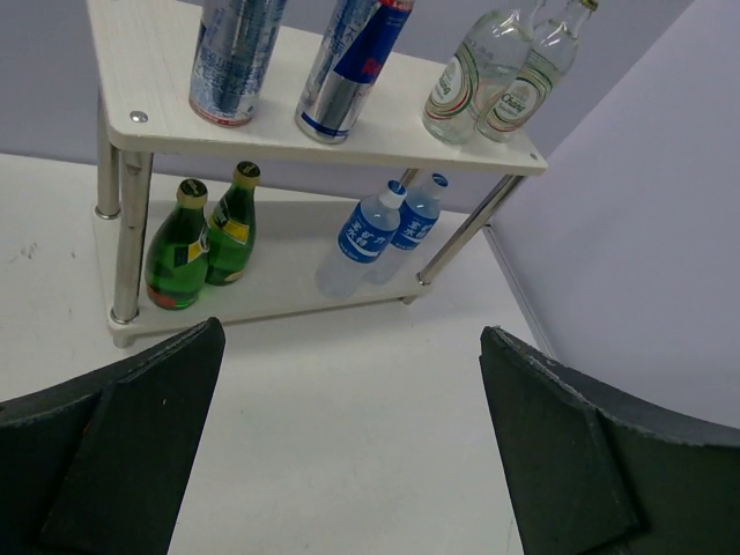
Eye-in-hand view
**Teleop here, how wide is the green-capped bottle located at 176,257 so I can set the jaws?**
0.059 m.

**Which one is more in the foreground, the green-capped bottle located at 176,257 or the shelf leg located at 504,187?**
The green-capped bottle.

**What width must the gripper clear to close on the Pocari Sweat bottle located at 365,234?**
0.060 m.

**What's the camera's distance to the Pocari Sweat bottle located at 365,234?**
0.569 m.

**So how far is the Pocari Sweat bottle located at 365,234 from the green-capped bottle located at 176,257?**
0.222 m.

